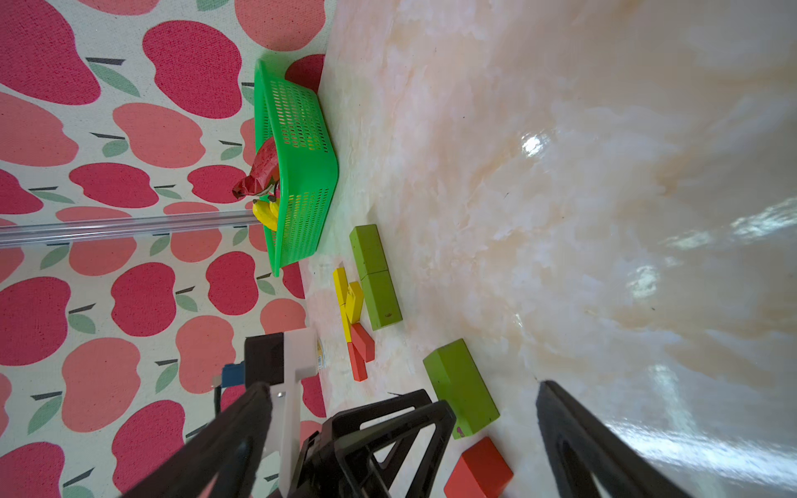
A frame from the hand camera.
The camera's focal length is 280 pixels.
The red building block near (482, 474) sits 0.17 m from the gripper's fingertips.
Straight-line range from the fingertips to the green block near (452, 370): 0.15 m.
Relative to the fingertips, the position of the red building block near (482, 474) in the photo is lower.
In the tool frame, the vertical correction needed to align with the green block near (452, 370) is 0.10 m down.
